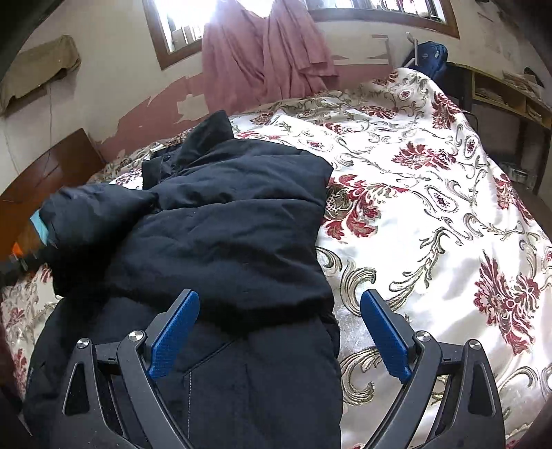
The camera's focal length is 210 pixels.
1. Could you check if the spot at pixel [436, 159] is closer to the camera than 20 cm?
no
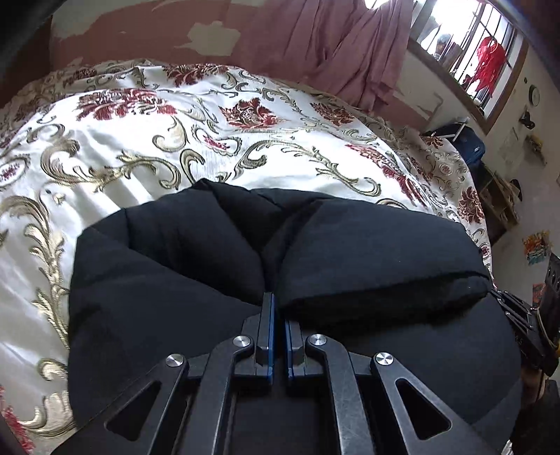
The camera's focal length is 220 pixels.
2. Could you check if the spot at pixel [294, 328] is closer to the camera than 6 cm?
no
